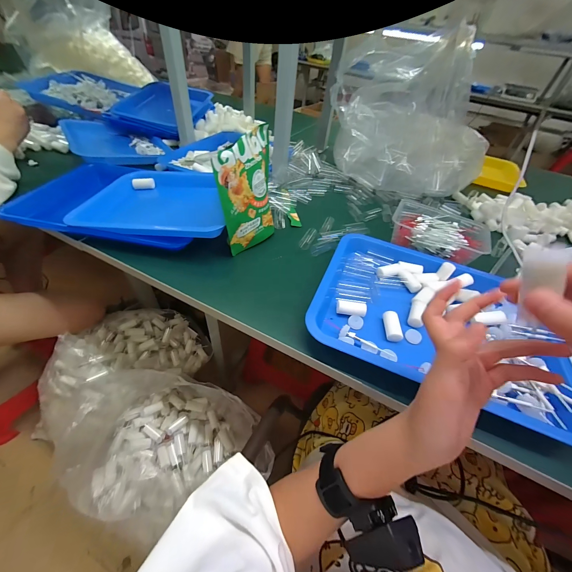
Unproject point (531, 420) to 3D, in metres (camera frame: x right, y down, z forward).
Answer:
(0.268, 0.147, 0.271)

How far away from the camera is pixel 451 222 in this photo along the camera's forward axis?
1.628ft

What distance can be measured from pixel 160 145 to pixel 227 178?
52.8 cm

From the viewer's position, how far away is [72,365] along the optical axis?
59.7 centimetres

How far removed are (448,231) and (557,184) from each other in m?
1.148

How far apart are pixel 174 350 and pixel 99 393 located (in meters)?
0.197

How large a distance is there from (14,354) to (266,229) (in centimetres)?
124.1

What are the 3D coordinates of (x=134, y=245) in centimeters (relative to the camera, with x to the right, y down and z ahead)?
(-27.0, -7.1, 44.4)

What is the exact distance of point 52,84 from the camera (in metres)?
0.794

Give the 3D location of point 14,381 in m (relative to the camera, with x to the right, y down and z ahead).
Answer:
(-1.127, 0.397, 1.035)

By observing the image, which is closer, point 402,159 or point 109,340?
point 402,159

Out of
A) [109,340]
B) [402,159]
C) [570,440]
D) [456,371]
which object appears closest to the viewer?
[456,371]

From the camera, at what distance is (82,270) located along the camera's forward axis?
109.6 cm

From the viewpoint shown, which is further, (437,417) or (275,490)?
(275,490)

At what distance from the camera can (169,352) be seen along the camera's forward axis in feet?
2.438

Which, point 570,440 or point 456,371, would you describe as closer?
point 456,371

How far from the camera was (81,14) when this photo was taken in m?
0.962

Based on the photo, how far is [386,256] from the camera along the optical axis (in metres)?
0.456

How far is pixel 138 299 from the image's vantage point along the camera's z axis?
881mm

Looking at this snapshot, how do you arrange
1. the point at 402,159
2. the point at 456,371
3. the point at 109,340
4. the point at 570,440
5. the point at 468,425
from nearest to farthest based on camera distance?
the point at 456,371
the point at 468,425
the point at 570,440
the point at 402,159
the point at 109,340

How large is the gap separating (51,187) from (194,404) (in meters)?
0.557

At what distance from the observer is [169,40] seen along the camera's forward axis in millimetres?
571

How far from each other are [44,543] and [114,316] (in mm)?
637
